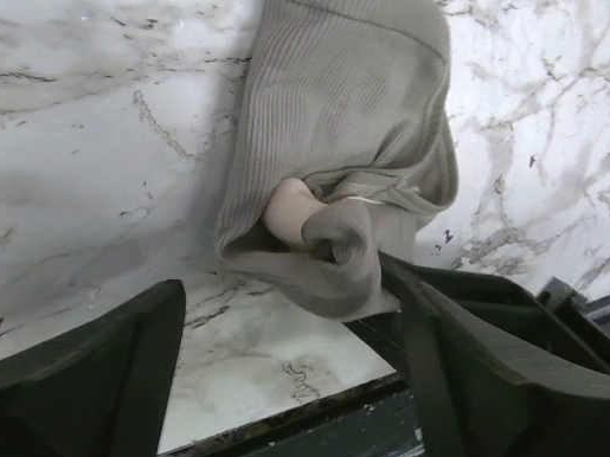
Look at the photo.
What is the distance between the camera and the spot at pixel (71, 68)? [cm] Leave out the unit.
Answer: 12.9
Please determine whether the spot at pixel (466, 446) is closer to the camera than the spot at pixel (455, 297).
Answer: Yes
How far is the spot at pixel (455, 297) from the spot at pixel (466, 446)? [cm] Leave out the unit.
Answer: 11.6
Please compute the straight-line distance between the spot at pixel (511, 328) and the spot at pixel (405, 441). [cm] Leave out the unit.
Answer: 18.7
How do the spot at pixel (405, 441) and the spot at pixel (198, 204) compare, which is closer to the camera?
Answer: spot at pixel (198, 204)
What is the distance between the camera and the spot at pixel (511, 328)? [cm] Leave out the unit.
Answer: 18.9
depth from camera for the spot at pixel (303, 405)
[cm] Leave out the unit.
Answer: 25.4
